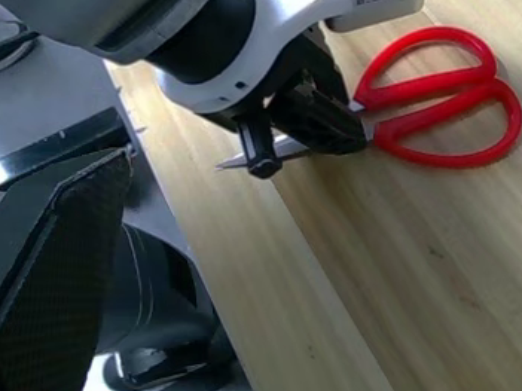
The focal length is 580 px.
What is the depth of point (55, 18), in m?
0.198
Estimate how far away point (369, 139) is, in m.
0.333
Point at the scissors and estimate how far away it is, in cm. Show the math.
Position in the image: (469, 88)
Edges: (369, 142), (495, 73)
Apparent span = √((495 − 369)² + (142 − 73)²) = 144 px
Physical span ≈ 8.7 cm
Distance from the camera = focal length × physical span / apparent span = 580 × 8.7 / 144 = 35.0 cm
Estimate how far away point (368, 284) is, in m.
0.291
